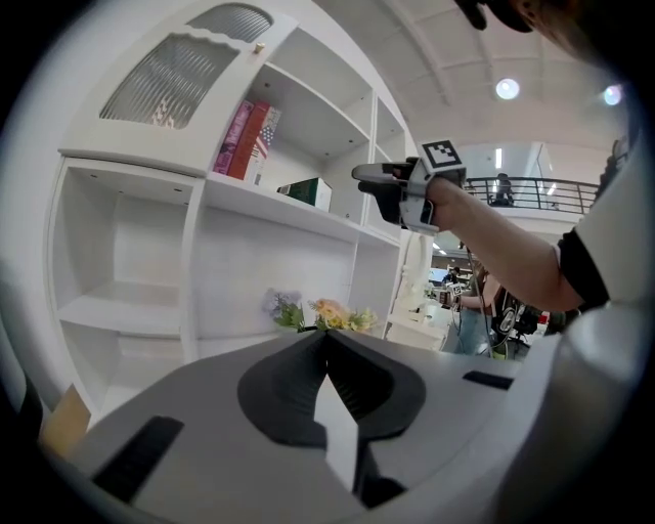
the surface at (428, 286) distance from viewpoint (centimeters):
169.2
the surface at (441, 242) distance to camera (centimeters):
432.7
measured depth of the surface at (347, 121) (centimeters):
37.2
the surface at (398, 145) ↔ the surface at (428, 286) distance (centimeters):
165.1
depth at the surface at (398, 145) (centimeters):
65.2
